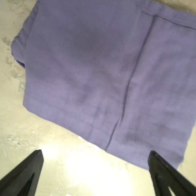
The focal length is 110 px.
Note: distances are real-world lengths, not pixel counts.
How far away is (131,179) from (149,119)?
131 millimetres

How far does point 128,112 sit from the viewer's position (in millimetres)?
184

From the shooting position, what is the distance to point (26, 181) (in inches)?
3.17

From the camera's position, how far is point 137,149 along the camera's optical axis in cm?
19.0

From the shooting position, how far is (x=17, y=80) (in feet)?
0.625

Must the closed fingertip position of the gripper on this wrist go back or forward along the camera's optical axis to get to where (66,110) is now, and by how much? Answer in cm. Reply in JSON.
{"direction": "forward", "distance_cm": 8.4}

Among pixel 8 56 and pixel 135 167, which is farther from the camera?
pixel 135 167

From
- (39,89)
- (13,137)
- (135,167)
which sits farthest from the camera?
(135,167)

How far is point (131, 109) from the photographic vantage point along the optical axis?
18.4 centimetres

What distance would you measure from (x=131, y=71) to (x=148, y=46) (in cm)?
5.1

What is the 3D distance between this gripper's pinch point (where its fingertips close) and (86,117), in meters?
0.090

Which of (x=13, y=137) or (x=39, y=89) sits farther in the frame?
(x=13, y=137)

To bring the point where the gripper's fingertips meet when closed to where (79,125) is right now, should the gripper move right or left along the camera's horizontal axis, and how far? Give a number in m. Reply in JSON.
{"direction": "left", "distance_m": 0.030}

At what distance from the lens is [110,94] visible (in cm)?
18.3

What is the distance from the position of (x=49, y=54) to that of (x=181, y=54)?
219 mm

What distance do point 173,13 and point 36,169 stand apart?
0.936ft

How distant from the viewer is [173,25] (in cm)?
19.0

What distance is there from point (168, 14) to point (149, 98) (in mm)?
146

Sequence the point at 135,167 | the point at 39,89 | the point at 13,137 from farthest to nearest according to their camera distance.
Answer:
the point at 135,167 > the point at 13,137 > the point at 39,89

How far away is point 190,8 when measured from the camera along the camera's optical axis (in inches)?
8.18

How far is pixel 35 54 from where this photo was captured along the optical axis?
170mm

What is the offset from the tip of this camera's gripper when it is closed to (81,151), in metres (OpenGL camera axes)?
(-0.030, -0.046, -0.115)

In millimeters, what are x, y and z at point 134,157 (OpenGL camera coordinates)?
(62, -95, -192)

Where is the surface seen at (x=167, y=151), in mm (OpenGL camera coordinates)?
(116, -84, -186)

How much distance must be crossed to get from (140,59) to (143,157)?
160 millimetres

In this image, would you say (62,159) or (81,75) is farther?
(62,159)

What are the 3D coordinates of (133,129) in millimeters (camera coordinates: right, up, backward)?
(59, -49, -185)
